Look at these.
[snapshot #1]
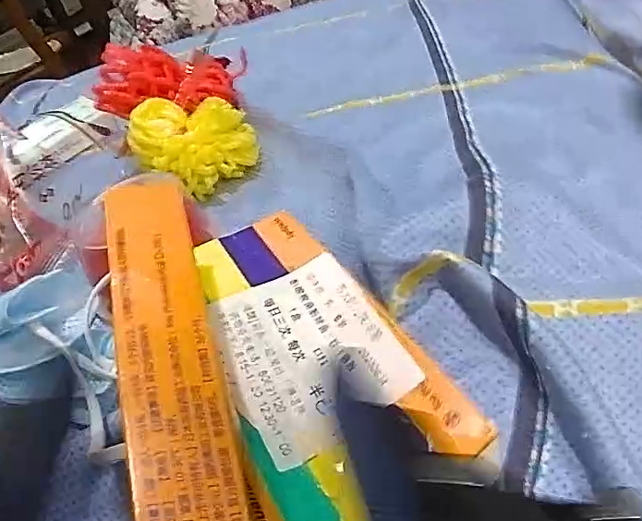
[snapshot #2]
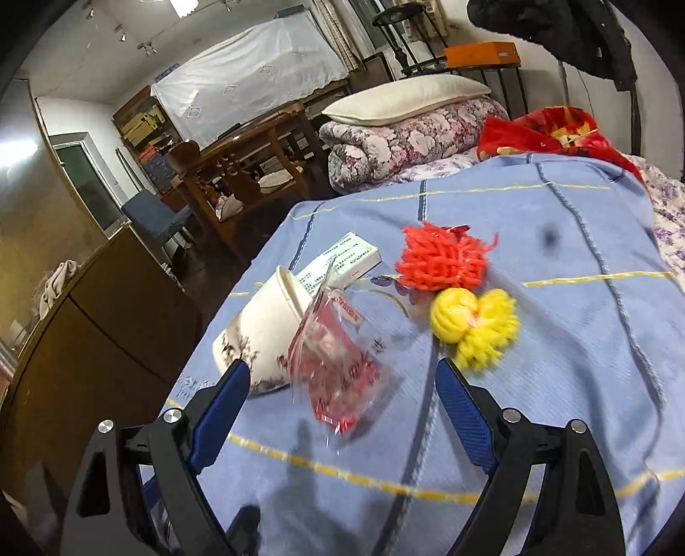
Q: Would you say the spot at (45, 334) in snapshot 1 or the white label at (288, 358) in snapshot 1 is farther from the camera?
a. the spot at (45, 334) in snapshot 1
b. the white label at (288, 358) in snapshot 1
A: a
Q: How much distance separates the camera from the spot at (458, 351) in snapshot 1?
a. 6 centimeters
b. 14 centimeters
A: b
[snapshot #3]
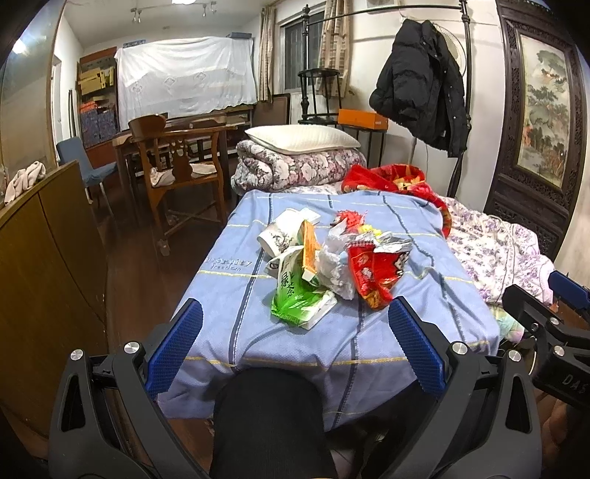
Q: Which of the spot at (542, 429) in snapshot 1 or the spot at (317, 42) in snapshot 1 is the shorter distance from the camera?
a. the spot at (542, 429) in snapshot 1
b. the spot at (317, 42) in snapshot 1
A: a
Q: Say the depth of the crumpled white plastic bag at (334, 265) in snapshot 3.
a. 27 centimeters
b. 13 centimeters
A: a
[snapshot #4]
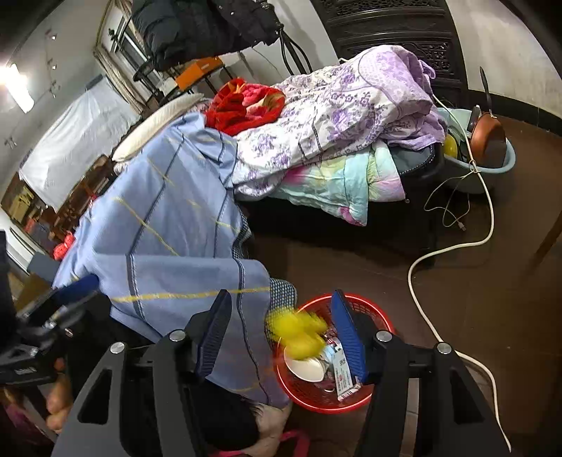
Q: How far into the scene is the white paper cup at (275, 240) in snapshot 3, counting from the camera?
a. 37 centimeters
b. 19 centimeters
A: a
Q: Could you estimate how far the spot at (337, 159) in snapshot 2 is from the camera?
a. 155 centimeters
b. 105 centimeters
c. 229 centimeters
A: b
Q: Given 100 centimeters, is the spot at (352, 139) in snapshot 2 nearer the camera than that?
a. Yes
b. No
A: a
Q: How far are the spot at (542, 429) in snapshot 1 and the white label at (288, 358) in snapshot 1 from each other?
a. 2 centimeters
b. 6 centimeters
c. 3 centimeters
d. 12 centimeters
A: b
